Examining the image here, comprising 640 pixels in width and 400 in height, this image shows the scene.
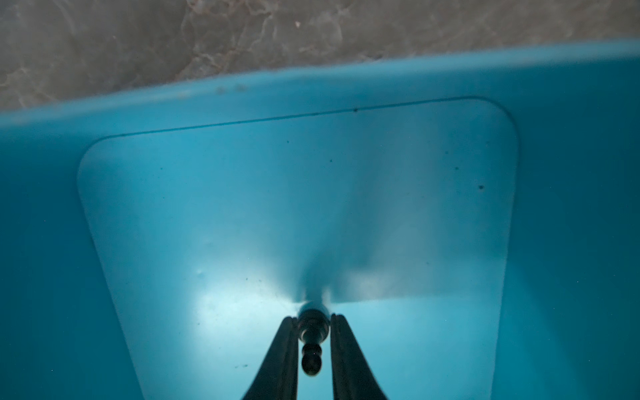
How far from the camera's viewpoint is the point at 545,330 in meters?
0.08

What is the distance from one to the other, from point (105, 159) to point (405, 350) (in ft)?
0.51

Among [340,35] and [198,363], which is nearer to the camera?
[340,35]

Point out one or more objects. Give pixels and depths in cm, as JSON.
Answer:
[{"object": "blue tray", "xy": [571, 207], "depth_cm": 7.0}]

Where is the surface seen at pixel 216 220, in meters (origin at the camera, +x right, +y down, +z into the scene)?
(-0.041, 0.009, 0.097)

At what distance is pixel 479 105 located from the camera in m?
0.08

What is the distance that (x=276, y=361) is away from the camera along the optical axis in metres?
0.07

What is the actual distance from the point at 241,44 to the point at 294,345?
0.342 feet

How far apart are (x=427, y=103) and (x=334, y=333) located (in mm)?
87

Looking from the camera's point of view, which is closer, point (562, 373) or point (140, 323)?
point (562, 373)

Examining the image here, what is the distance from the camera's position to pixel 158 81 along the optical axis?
0.09 meters

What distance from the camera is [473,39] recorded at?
0.270 feet

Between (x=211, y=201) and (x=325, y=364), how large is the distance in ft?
0.31

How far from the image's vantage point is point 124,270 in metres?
0.10

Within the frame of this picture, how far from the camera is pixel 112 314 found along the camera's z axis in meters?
0.10

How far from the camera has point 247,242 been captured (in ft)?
0.32

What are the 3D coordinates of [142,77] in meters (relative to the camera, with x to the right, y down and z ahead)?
(-0.066, -0.044, 0.087)
